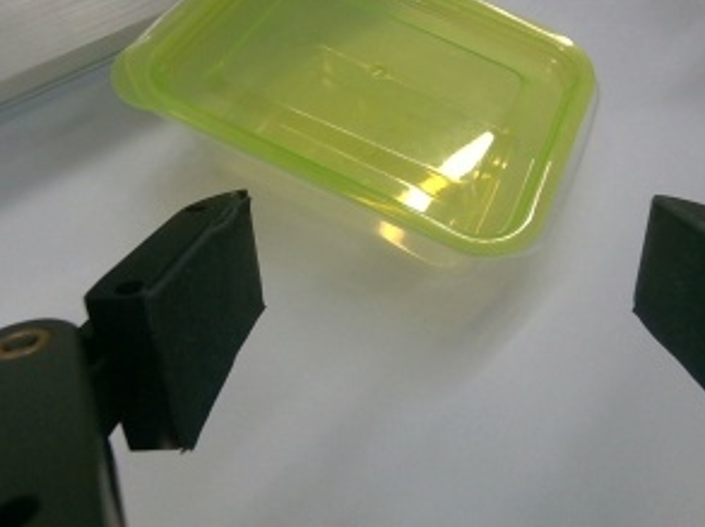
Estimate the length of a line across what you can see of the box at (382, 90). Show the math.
Actual span ≈ 15.2 cm
Edge pixels: (179, 3), (564, 168)
Apparent span = √((564 − 179)² + (168 − 3)²) = 419 px
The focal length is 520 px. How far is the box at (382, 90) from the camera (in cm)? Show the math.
Depth = focal length × actual span / apparent span = 520 × 15.2 / 419 = 18.9 cm
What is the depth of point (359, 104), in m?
0.186
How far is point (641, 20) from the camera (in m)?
0.303
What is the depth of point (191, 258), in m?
0.081
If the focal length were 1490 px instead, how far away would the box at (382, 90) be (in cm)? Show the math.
Depth = focal length × actual span / apparent span = 1490 × 15.2 / 419 = 54.1 cm
